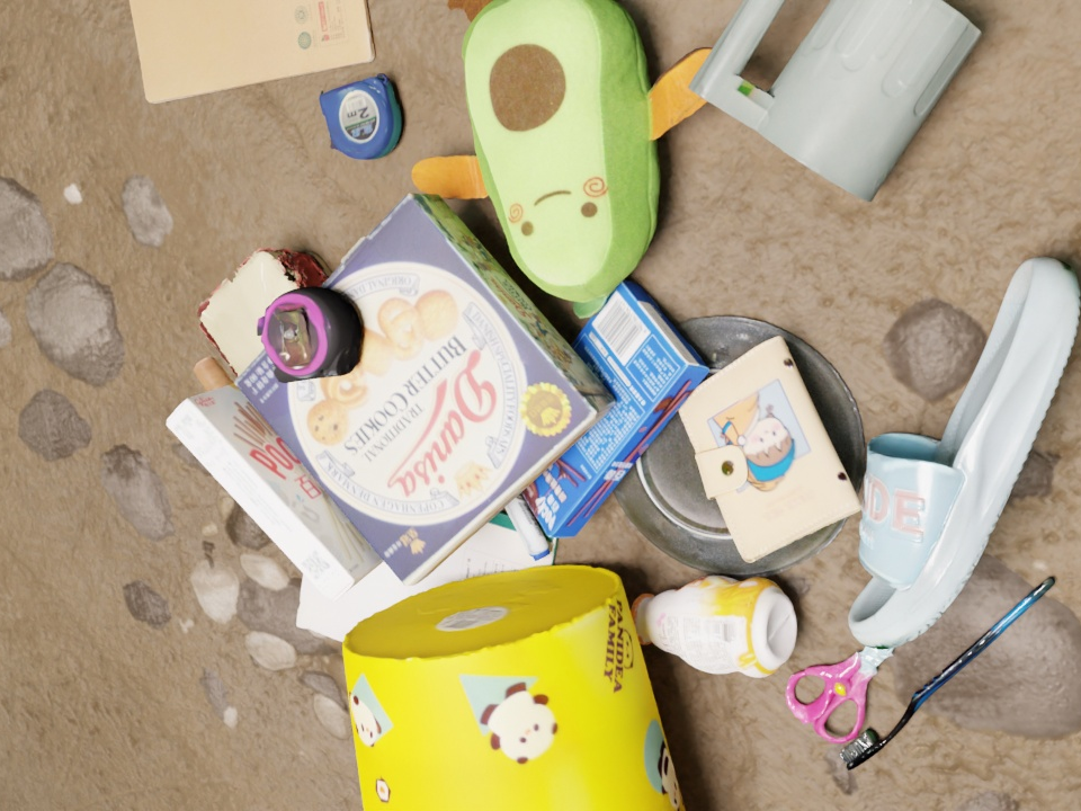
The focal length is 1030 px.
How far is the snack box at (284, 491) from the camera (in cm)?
68.2
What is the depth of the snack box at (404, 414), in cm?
66.5
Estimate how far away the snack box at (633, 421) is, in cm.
68.3
